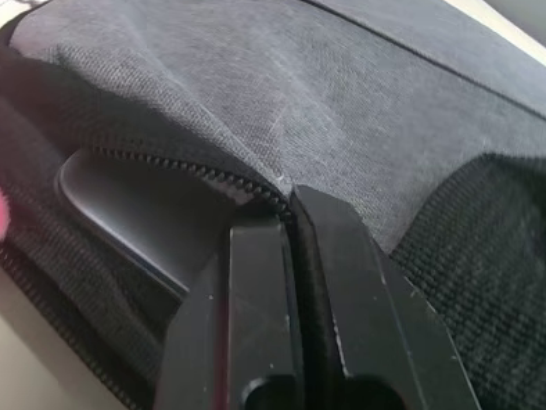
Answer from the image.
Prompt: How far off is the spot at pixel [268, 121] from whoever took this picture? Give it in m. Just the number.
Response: 0.116

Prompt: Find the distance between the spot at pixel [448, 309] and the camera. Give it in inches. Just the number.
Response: 3.7

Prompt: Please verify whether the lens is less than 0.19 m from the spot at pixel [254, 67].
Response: Yes.

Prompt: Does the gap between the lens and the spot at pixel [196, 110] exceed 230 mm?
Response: No.

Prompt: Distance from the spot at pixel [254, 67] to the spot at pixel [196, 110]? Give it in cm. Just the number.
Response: 3.2

